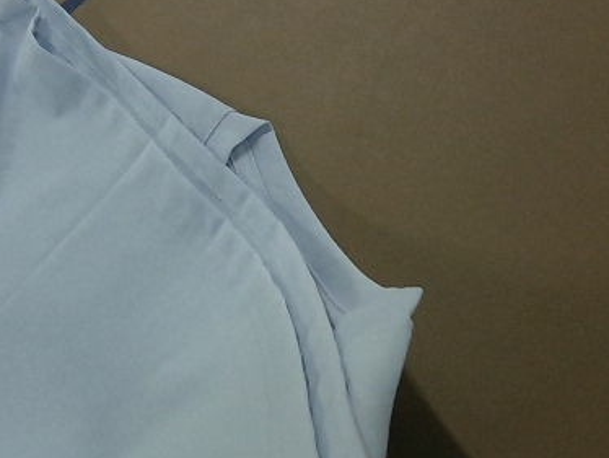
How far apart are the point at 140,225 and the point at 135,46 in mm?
102

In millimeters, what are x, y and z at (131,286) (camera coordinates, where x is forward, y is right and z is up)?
(366, -85, -28)

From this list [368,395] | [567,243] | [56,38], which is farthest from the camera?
[56,38]

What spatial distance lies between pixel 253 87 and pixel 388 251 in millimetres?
111

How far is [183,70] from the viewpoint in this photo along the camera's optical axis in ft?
1.29

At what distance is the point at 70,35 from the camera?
41.6 centimetres

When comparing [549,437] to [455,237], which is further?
[455,237]

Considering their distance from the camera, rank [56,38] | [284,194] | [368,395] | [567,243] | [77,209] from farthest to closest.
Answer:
[56,38] > [77,209] > [284,194] > [567,243] > [368,395]

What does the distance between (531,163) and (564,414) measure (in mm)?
106

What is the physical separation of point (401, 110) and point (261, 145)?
6.9cm

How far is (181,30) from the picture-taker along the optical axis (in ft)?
1.31

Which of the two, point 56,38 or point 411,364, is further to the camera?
point 56,38

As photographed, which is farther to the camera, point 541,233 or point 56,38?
point 56,38

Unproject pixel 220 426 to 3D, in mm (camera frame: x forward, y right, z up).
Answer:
(327, -37, -86)

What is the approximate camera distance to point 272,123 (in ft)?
1.22

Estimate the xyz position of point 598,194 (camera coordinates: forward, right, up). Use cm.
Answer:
(31.9, 12.1, 1.4)

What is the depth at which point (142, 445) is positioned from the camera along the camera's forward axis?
13.40 inches

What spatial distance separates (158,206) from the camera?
0.37 m

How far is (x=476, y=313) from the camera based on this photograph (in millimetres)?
319

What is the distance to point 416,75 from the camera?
0.36m

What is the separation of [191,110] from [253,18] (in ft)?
0.19

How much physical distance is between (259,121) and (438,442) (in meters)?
0.17

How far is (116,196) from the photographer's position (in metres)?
0.38
